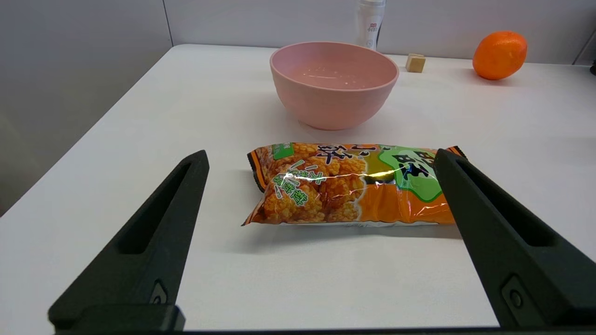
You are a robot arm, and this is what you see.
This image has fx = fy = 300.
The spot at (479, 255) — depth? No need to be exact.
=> 91mm
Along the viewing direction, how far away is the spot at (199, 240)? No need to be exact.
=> 240mm
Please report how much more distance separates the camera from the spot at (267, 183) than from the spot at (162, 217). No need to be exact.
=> 163mm
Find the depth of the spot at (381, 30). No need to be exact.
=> 574mm
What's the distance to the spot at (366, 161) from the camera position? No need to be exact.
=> 250mm
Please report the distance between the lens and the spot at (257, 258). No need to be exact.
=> 229mm
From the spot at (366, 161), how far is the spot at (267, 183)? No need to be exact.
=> 84mm
